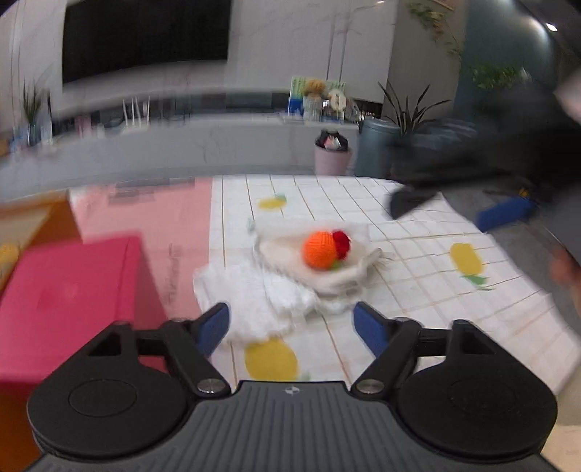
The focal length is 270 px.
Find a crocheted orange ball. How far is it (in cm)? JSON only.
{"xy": [319, 253], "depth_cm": 29.8}
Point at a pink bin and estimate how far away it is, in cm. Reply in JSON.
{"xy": [67, 291], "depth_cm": 11.9}
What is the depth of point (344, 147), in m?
1.371
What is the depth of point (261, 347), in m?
0.239
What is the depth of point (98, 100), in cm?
132.7
